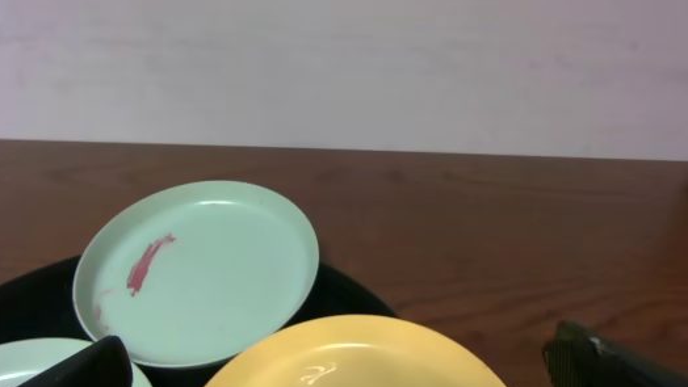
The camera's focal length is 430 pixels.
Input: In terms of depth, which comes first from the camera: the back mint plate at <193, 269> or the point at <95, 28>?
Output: The back mint plate at <193, 269>.
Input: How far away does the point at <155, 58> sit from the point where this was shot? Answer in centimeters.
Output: 54.6 centimeters.
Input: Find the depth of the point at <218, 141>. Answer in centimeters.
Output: 61.0 centimeters.
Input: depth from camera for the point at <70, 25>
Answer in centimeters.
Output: 51.8 centimeters.
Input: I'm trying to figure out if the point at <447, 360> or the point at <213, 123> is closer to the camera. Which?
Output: The point at <447, 360>.
